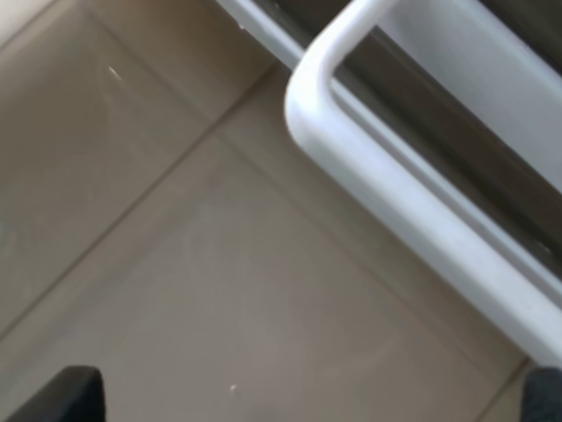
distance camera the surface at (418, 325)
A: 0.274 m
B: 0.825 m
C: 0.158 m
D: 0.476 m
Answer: A
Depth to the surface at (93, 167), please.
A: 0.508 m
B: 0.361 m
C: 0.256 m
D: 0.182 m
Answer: C
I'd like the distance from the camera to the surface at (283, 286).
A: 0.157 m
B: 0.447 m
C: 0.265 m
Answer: C
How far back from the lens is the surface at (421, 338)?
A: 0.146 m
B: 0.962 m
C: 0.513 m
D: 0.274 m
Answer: D
